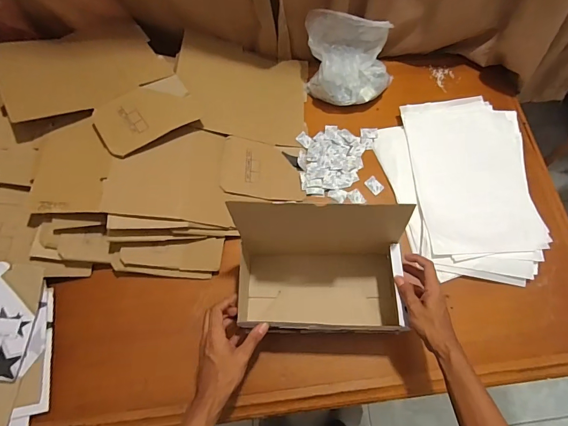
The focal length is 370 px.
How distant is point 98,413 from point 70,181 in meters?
0.42

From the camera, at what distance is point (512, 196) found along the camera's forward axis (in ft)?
2.53

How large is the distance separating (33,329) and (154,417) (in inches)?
10.40

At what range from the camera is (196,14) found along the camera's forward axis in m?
0.82

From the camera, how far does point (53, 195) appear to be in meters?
0.72

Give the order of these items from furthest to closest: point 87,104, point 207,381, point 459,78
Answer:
1. point 459,78
2. point 87,104
3. point 207,381

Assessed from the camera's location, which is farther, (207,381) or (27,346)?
(27,346)

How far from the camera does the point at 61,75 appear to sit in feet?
2.61

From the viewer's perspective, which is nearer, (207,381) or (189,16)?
(207,381)

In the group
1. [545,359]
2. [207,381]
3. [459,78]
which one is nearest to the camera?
[207,381]

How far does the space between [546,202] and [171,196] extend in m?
0.80

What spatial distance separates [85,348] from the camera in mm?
726

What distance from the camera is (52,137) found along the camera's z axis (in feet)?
2.54

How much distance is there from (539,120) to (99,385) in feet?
5.92

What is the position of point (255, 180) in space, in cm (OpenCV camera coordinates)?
(-5.9, -7.4, 80.1)

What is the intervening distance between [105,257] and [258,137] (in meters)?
0.39

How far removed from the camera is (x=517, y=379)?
0.65 metres

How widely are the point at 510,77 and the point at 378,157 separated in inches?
17.35

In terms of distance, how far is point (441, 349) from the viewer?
0.52m

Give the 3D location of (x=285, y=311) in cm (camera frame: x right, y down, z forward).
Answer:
(0.5, 18.8, 72.5)

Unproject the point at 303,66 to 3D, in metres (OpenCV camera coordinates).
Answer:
(0.053, -0.391, 0.947)

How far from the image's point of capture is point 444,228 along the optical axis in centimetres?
73.4

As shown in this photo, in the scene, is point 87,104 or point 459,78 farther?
point 459,78
